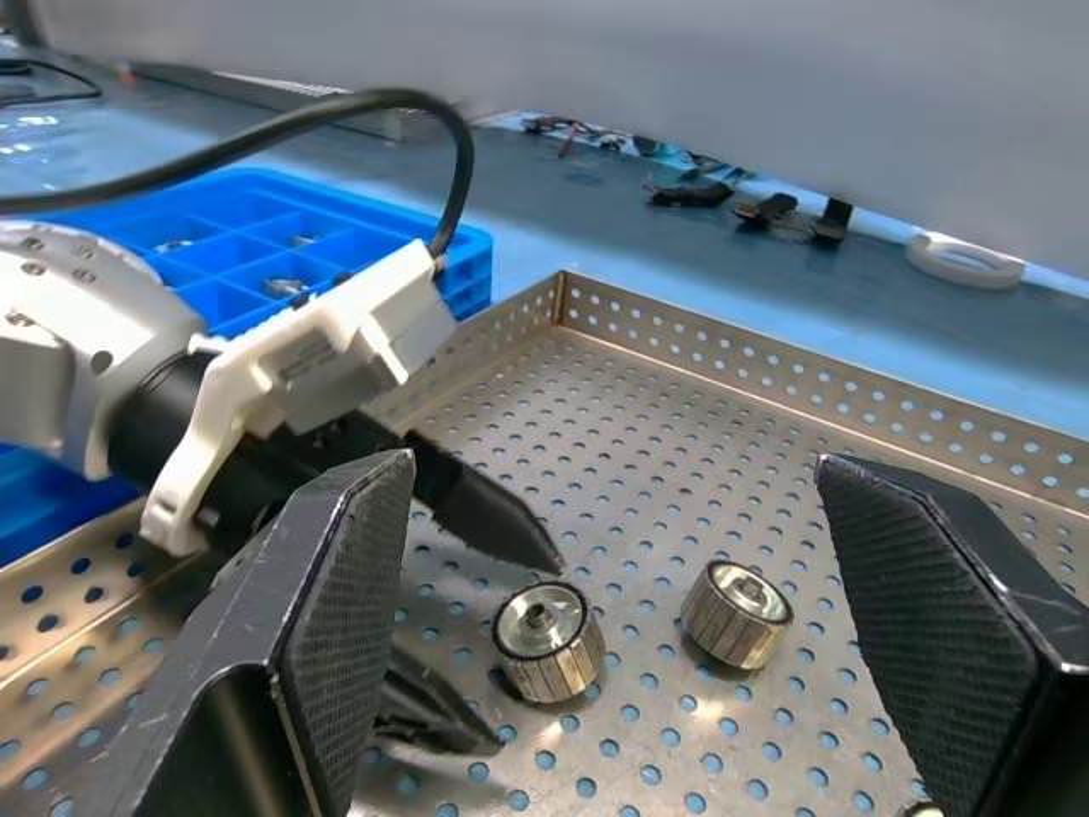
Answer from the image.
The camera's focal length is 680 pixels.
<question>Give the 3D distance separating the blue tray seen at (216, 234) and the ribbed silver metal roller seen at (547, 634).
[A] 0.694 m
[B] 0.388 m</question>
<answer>[B] 0.388 m</answer>
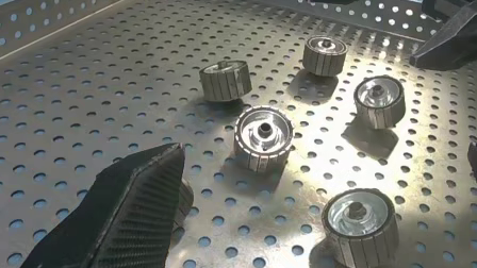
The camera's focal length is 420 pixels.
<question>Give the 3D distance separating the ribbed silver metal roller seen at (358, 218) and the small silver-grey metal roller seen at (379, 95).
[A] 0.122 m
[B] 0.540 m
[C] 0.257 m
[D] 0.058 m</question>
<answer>[A] 0.122 m</answer>
